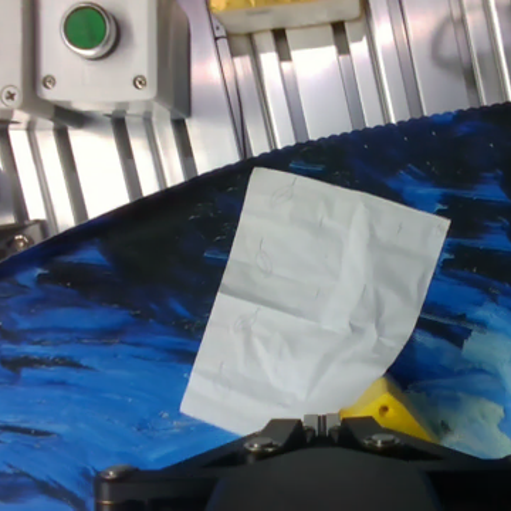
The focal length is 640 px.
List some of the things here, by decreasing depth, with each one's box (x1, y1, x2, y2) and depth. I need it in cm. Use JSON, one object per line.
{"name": "white paper sheet", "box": [182, 169, 449, 434], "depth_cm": 43.2}
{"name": "yellow sponge", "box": [341, 376, 437, 443], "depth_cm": 37.1}

